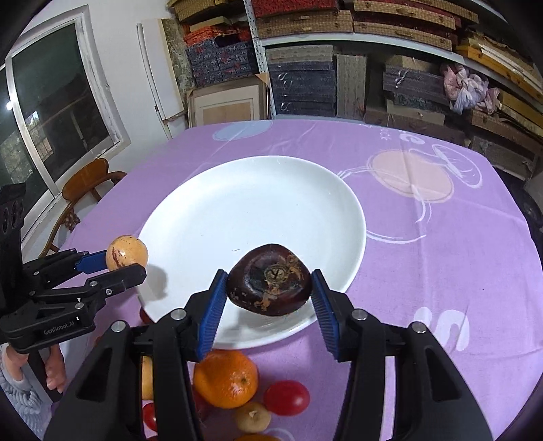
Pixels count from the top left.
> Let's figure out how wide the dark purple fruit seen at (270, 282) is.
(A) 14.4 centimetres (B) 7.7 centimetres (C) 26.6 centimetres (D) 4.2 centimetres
D
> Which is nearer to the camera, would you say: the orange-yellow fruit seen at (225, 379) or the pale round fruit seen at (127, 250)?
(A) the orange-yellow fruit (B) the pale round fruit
A
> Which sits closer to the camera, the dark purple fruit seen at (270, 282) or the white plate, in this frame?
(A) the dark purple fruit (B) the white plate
A
